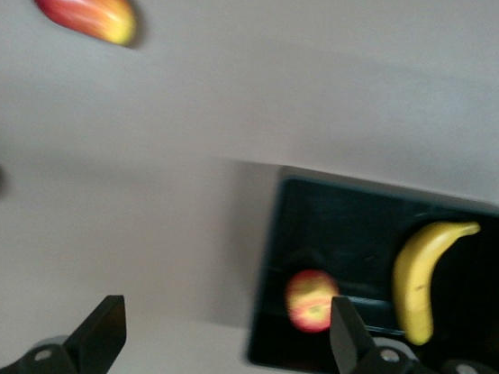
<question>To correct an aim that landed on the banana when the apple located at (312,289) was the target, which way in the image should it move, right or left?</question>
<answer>Left.</answer>
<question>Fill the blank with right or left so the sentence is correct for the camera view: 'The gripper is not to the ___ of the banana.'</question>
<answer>Right.</answer>
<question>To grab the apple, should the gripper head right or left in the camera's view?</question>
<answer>Right.</answer>
